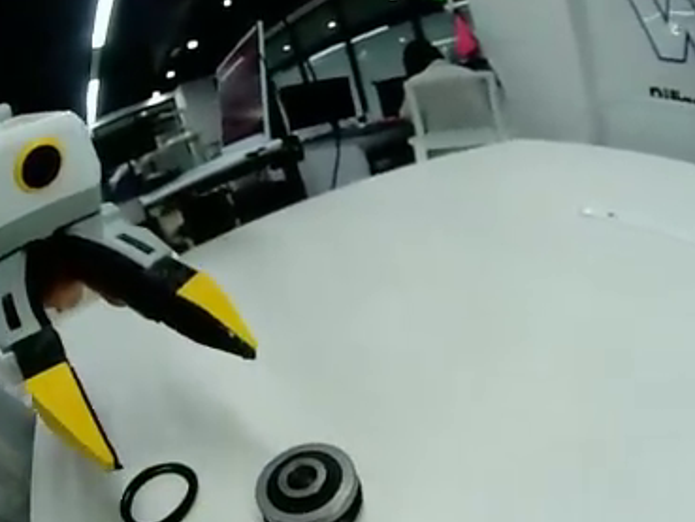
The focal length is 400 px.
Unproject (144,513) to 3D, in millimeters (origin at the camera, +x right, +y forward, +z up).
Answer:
(-103, 149, -120)

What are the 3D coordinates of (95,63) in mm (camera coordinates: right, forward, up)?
(-2286, 2878, 2012)

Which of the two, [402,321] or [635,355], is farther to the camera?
[402,321]

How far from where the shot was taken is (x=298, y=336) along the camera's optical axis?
0.909 ft

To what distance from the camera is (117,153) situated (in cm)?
282.8

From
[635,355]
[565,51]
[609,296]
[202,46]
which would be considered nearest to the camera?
[635,355]

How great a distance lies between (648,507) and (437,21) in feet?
11.916

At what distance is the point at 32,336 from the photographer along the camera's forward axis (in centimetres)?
13.0

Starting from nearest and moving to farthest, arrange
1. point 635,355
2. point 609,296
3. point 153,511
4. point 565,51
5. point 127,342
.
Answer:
point 153,511
point 635,355
point 609,296
point 127,342
point 565,51

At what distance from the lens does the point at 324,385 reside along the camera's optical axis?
220 millimetres

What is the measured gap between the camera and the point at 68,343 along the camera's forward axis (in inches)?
14.92

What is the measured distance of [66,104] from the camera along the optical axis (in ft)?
10.936

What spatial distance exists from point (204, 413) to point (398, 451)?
4.84 inches

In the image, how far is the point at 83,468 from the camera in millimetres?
184

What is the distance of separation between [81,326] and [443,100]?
1.710m

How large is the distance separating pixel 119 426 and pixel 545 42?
2.425m

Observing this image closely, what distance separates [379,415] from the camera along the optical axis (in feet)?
0.618

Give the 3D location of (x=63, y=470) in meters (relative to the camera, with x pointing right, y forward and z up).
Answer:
(-0.189, 0.185, -0.126)

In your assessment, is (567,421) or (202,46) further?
(202,46)

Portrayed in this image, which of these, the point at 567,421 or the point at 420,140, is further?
the point at 420,140

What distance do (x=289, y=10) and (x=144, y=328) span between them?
4130mm

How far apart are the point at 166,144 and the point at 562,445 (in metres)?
3.710

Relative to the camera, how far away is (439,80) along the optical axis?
164.9 cm
